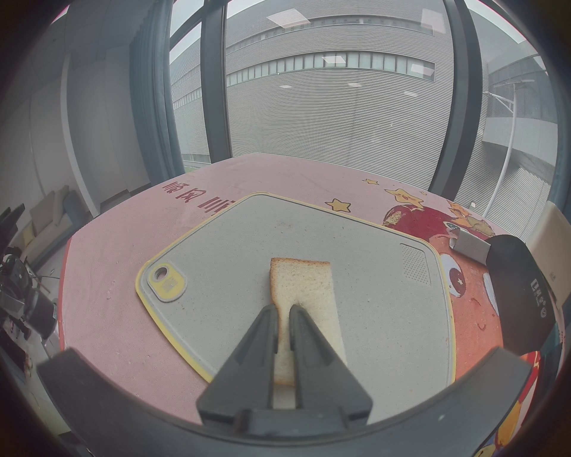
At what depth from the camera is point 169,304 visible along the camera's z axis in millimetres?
90

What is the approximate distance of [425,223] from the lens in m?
0.184

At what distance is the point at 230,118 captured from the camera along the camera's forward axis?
1.028 meters

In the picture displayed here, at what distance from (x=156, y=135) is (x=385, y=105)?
6.141 feet

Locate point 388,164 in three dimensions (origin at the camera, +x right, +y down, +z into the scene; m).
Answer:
(0.523, -0.326, 0.656)

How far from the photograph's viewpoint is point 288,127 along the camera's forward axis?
2.772 ft

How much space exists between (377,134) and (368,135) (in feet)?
0.152

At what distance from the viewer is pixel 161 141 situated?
1.151 m

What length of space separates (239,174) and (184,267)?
0.842ft

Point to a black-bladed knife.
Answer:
(519, 292)

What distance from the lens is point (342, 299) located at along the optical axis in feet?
0.326

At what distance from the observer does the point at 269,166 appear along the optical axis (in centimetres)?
37.2

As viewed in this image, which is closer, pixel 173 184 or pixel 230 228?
pixel 230 228

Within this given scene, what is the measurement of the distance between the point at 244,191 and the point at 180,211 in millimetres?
104

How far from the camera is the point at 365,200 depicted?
229 millimetres

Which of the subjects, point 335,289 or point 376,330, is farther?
point 335,289

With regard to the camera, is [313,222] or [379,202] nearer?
[313,222]

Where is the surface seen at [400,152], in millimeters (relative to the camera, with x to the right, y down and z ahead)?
(559, -370, 592)
